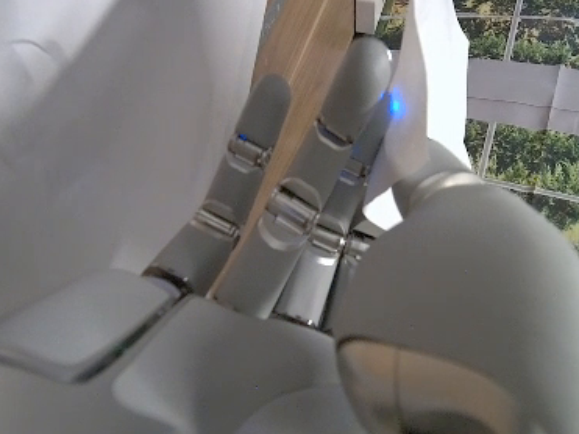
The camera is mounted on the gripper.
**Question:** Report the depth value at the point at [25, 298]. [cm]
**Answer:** 20.3 cm.

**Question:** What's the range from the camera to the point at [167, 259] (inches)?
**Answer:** 4.2 in.

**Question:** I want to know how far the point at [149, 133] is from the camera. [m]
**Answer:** 0.261 m.

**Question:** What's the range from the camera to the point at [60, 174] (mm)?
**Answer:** 205 mm.

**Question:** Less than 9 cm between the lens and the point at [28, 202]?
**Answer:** No.

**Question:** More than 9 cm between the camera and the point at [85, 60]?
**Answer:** Yes.

